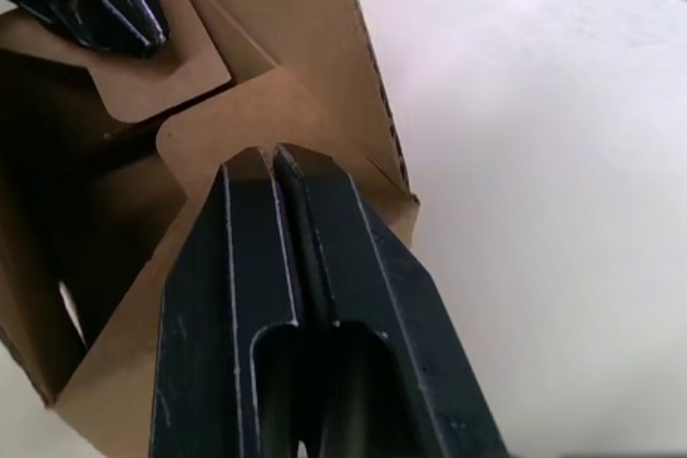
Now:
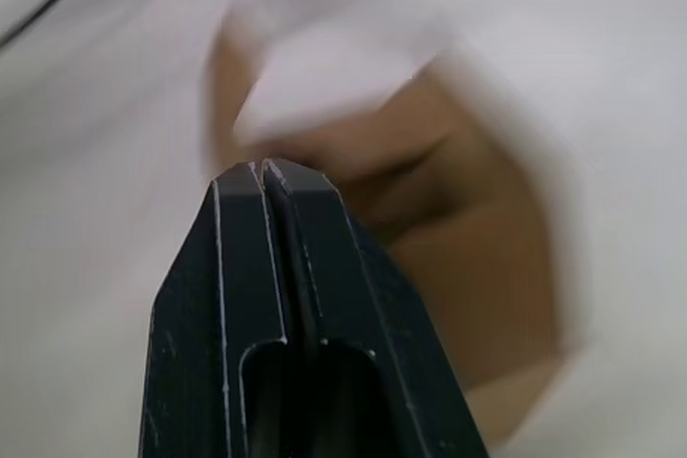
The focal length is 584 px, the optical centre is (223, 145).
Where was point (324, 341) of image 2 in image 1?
on the gripper
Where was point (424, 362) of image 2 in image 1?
on the gripper
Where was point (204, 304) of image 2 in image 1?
on the gripper
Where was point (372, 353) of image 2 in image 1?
on the gripper
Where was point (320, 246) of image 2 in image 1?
on the gripper
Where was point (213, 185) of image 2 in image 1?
on the gripper
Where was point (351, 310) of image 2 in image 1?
on the gripper
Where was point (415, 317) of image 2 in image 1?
on the gripper
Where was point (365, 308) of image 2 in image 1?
on the gripper
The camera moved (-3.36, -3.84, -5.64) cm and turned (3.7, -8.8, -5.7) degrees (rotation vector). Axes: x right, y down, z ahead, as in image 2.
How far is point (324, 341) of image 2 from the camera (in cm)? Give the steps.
Match in image 1: it moves with the camera, so can't triangulate
Estimated depth ≈ 5.9 cm
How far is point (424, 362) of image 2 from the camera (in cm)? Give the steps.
Match in image 1: it moves with the camera, so can't triangulate
Estimated depth ≈ 5.9 cm
